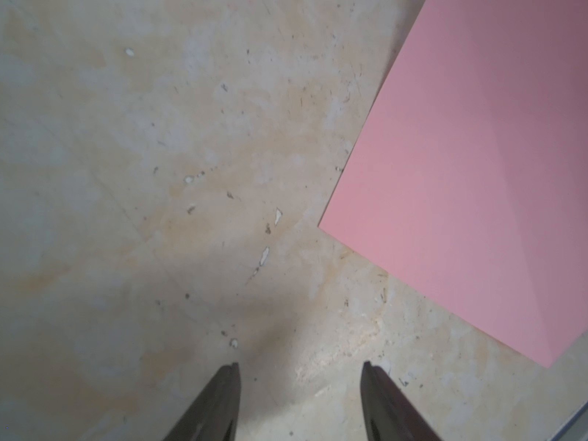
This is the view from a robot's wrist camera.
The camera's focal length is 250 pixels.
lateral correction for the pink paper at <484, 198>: Right.
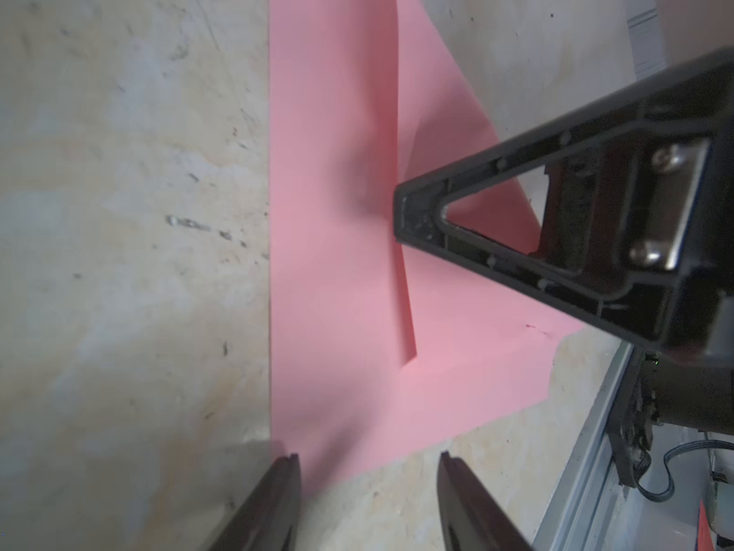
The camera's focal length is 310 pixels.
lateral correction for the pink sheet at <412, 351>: Right.
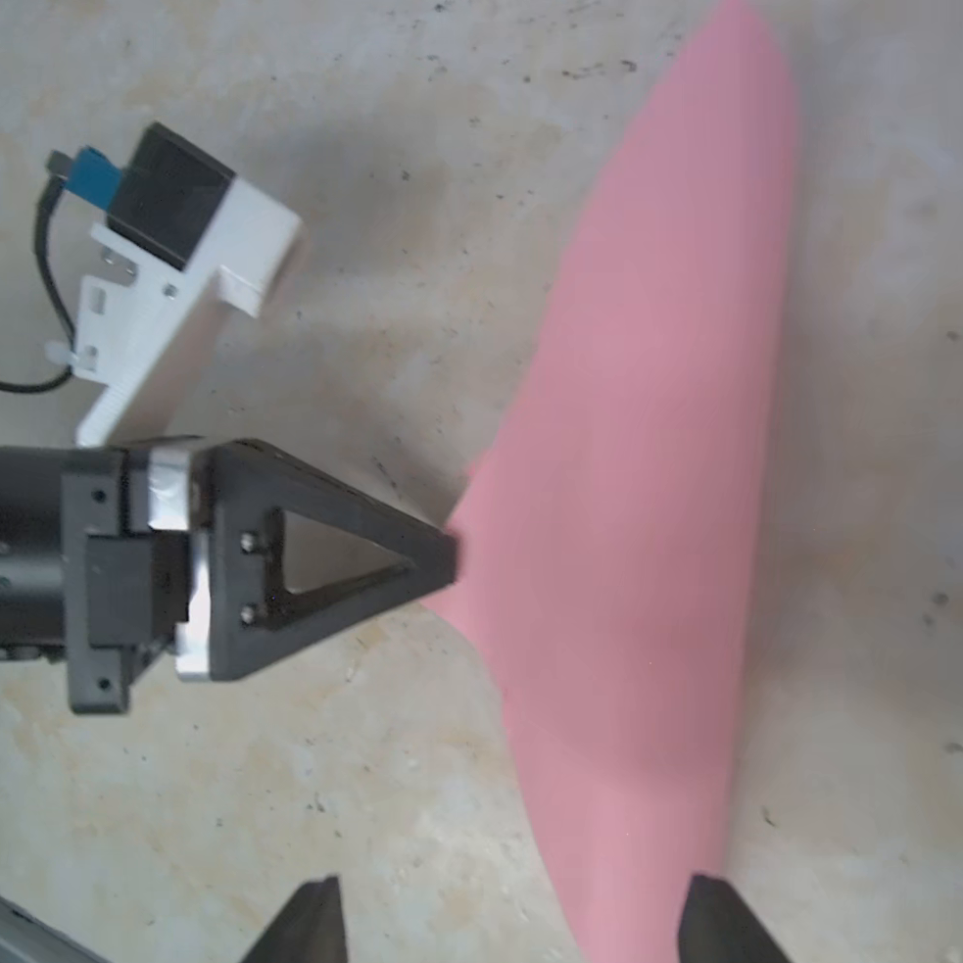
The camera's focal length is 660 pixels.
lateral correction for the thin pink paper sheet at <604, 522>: Right.
